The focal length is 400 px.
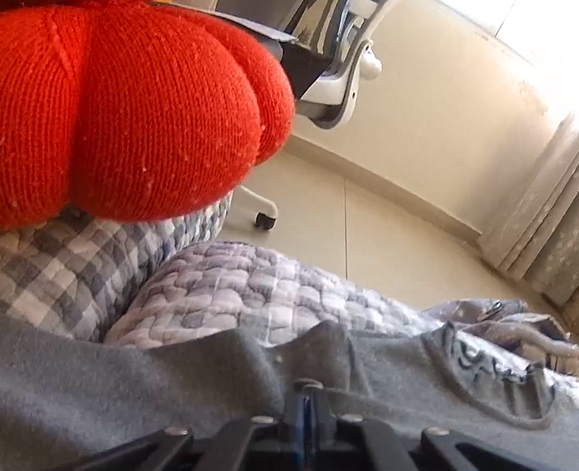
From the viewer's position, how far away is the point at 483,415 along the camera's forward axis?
0.21 metres

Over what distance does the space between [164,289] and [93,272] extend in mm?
47

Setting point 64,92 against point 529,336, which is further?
point 529,336

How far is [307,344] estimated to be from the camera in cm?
19.2

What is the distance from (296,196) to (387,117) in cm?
74.2

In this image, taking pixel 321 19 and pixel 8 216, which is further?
pixel 321 19

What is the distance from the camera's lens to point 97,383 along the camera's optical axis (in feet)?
0.48

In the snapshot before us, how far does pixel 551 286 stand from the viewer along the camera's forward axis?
1881 mm

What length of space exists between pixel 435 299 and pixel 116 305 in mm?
1263

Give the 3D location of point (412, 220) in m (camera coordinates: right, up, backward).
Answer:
(0.623, 0.091, -1.964)

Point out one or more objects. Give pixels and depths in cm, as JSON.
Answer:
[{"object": "red knitted cushion", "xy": [59, 108], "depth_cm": 15.3}]

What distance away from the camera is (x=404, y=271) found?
4.603ft

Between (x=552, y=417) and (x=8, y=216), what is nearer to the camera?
(x=8, y=216)

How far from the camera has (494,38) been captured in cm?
165.8

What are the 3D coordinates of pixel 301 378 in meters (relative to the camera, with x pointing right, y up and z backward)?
(0.005, -0.066, -0.175)

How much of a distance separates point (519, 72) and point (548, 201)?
0.69 m

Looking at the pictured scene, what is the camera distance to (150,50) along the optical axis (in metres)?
0.18

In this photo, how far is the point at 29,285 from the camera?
180mm
